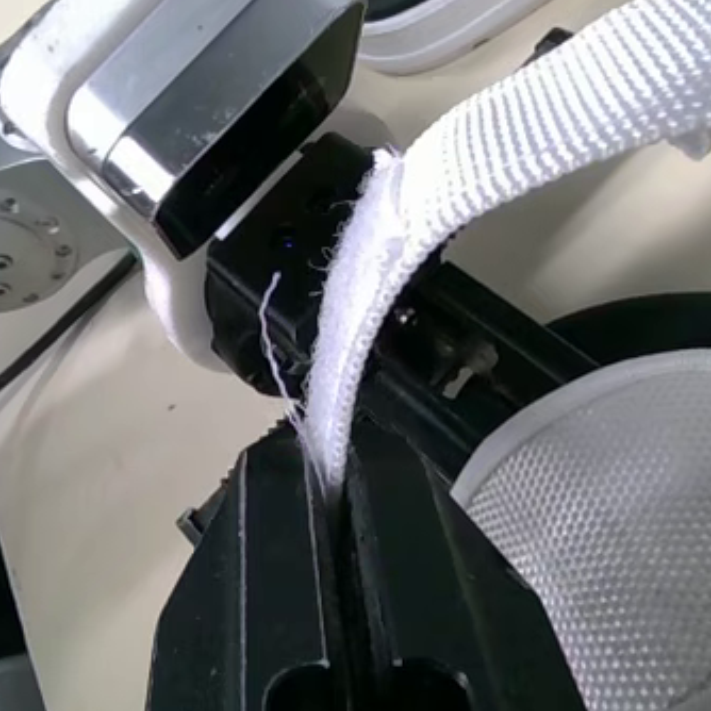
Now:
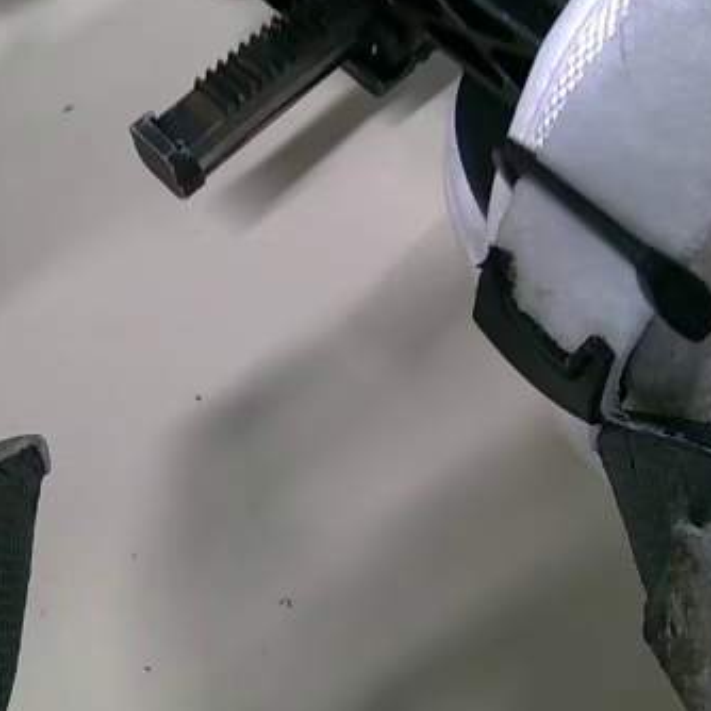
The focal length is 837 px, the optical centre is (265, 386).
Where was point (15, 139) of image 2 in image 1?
[136, 437]
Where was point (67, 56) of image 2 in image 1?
[171, 358]
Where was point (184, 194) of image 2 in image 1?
hidden
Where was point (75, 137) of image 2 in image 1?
[177, 437]
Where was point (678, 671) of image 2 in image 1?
on the gripper
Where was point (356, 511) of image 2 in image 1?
out of view
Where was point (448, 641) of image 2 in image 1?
out of view
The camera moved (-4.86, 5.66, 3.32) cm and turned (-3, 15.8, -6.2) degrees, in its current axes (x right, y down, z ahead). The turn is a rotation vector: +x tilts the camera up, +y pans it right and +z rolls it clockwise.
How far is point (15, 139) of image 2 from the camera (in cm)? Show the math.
In image 1: (136, 437)
Lens distortion: small
Without the rotation = (136, 437) rotated by (3, -15.8, 6.2) degrees = (-120, 367)
Parallax in y = 367 - 139 = 228 px
Pixels from centre = 367 - 386 = -19 px
Depth = (focal length * move down - pixels from centre * move ahead) / parallax = (837 * 5.66 - (-19) * 3.32) / 228 = (4737.42 - (-63.08)) / 228 = 4800.5 / 228 = 21.1 cm
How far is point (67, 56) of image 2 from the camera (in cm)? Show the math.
In image 1: (171, 358)
Lens distortion: small
Without the rotation = (171, 358) rotated by (3, -15.8, 6.2) degrees = (-71, 286)
Parallax in y = 286 - 56 = 230 px
Pixels from centre = 286 - 386 = -100 px
Depth = (focal length * move down - pixels from centre * move ahead) / parallax = (837 * 5.66 - (-100) * 3.32) / 230 = (4737.42 - (-332)) / 230 = 5069.42 / 230 = 22.0 cm
